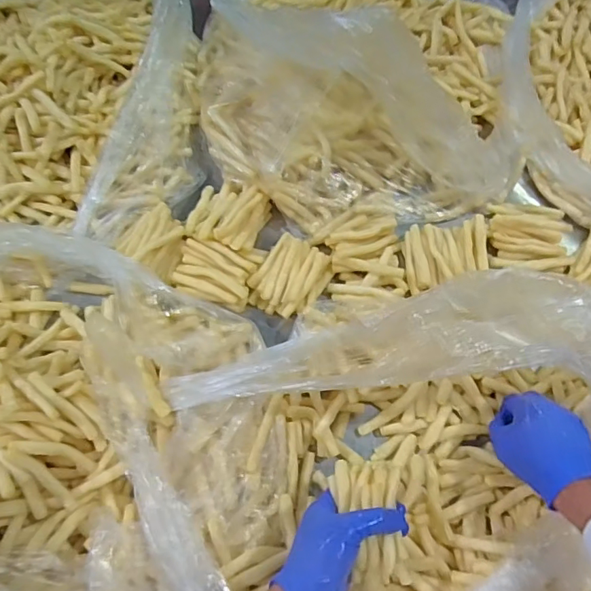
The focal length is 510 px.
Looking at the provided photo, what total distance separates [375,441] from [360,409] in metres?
0.04

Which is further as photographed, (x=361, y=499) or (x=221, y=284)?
(x=221, y=284)

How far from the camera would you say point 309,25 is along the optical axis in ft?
2.06

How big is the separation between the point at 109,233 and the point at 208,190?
0.522 feet

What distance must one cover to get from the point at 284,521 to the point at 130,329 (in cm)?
28.8

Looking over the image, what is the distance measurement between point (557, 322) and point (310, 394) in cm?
28.7

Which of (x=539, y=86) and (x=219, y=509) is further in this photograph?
(x=539, y=86)

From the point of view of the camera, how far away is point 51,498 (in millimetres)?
544

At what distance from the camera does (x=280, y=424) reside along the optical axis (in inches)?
23.55

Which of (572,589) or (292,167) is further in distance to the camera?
(292,167)

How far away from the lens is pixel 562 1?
2.970 feet

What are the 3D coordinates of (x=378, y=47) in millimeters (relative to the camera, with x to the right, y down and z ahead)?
(96, -289, 593)

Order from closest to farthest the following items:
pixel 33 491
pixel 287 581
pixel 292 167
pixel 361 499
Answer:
pixel 287 581
pixel 361 499
pixel 33 491
pixel 292 167

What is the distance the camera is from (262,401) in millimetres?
598

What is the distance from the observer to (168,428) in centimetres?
59.5

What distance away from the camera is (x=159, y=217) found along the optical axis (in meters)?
0.71

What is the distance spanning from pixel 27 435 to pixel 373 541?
1.222ft

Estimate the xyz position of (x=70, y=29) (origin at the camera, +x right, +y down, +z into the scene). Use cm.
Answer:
(-35.2, -41.7, 80.0)

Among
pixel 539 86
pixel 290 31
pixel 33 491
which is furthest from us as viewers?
pixel 539 86

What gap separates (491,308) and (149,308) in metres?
0.42

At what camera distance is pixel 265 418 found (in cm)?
59.3

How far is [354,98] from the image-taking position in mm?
789

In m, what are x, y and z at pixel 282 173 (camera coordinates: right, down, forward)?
(-0.017, -0.170, 0.711)
